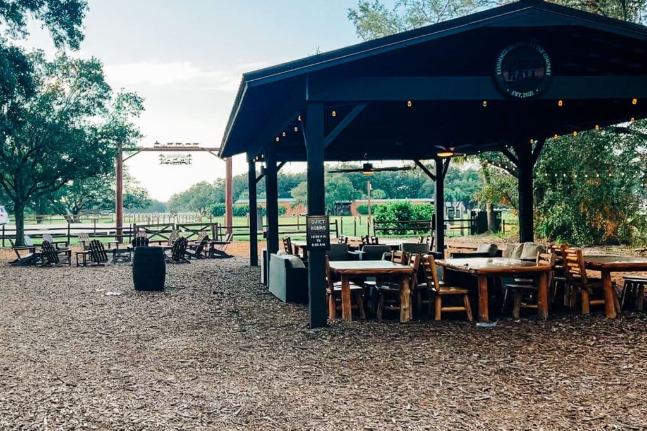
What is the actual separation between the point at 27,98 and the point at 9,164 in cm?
301

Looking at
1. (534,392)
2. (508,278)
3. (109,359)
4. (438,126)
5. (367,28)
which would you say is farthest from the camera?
(367,28)

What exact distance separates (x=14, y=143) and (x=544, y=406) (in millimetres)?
21881

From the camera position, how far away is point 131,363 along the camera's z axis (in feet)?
19.2

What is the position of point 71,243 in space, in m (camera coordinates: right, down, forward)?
(-12.45, 1.37, 30.25)

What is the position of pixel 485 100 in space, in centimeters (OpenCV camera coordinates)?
(200, -143, 755)

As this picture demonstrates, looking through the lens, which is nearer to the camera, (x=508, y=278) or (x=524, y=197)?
(x=508, y=278)

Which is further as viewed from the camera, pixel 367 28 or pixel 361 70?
pixel 367 28

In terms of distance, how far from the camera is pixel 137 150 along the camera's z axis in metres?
24.2

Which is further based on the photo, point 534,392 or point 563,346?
point 563,346

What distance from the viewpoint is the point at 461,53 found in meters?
7.69

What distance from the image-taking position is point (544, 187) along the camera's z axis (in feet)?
74.0

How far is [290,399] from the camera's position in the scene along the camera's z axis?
468 centimetres

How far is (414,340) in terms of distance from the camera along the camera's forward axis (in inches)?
259

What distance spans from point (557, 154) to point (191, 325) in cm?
1479

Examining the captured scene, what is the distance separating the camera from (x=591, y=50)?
25.7ft

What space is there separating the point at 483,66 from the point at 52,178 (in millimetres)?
19025

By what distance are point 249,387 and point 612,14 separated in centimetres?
1624

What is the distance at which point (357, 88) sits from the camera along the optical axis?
736 centimetres

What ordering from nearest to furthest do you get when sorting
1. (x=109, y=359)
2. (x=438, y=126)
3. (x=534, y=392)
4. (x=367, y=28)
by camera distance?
1. (x=534, y=392)
2. (x=109, y=359)
3. (x=438, y=126)
4. (x=367, y=28)

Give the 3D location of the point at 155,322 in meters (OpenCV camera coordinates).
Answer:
(-2.21, 1.41, 8.06)

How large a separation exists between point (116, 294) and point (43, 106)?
13.6 meters

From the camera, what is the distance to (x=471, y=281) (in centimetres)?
898
